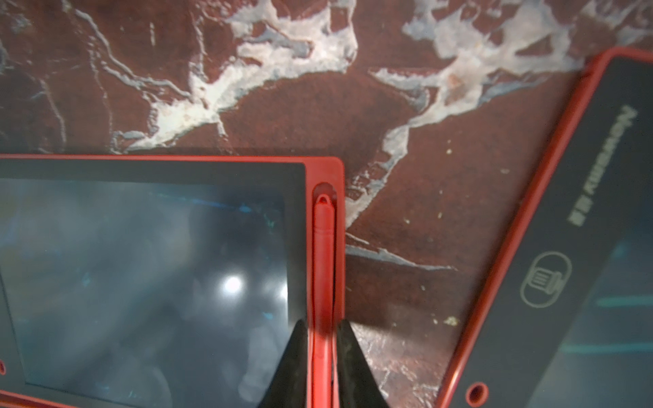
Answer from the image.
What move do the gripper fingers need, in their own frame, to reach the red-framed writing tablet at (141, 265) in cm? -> left 9.0cm; up 1.0cm; forward 2.5cm
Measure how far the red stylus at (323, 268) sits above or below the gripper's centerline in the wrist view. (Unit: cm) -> up 2.3cm
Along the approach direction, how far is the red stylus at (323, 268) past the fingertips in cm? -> 1.0cm
